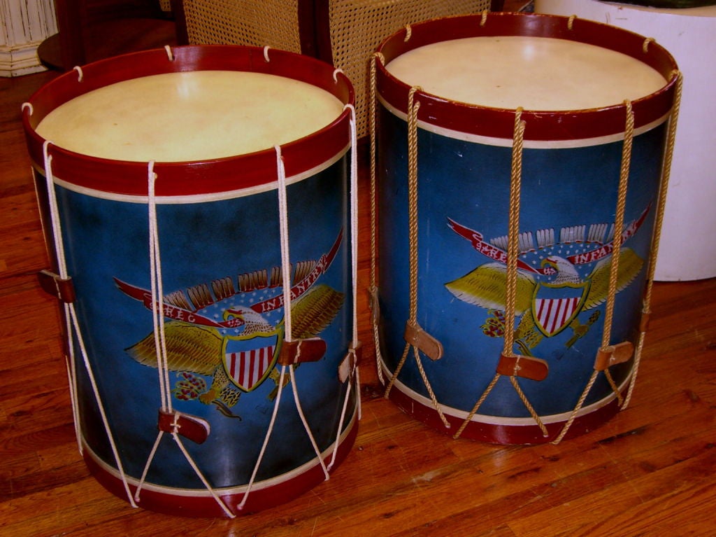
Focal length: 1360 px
How wide do my fingers need to spread to hold the white rope located at (73, 311)? Use metres. 0.01
Taking depth into account, what's the distance between the drum located at (202, 272) and the white rope located at (73, 311)? Use metres. 0.21
Looking at the drum located at (202, 272), how wide is it? Use metres. 0.41
